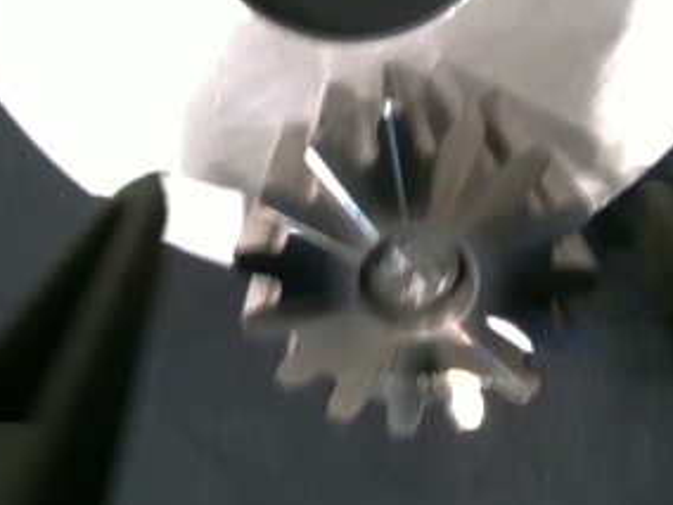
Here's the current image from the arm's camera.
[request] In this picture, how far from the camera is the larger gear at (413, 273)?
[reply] Somewhere near 110 mm.
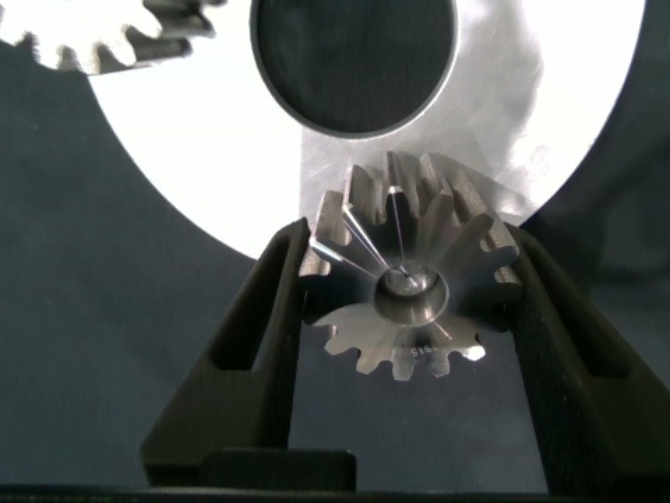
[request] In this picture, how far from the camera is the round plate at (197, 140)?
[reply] Somewhere near 131 mm.
